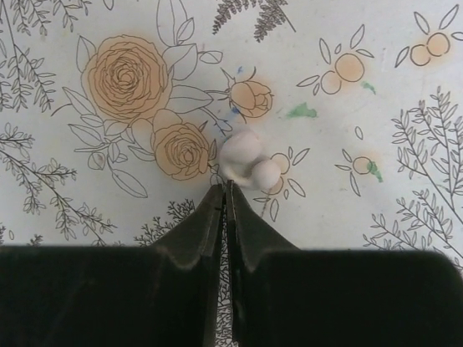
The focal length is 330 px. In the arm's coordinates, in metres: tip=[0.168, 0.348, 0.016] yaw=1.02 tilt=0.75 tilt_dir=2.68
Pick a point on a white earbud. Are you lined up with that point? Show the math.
White earbud: pixel (241, 150)
Spot straight below the gripper: (224, 192)
Offset right in the image: about 0.007 m
Offset up in the image: about 0.019 m
Image right, in the arm's axes = (cos(yaw), sin(yaw)) = (cos(1.02), sin(1.02)) = (0.523, 0.852)
Image up, in the arm's axes = (-sin(yaw), cos(yaw)) = (-0.852, 0.523)
Move = offset right * image right + offset up * image up = 0.007 * (0.523, 0.852) + 0.019 * (-0.852, 0.523) = (-0.013, 0.016) m
Goal = tip + move = (0.168, 0.348) + (-0.013, 0.016) = (0.155, 0.364) m
Length of the move = sqrt((-0.013)^2 + 0.016^2) = 0.021 m
Lined up (within 0.02 m)? 0.021 >= 0.02, so no
